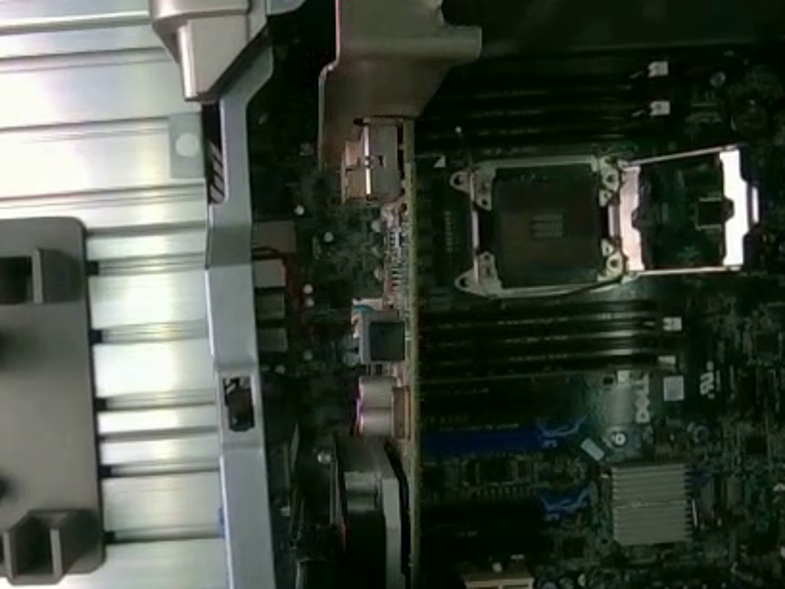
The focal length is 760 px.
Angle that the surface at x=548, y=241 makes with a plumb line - 89°
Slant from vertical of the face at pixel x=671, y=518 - 86°
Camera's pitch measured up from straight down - 3°
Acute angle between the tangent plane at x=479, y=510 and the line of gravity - 89°
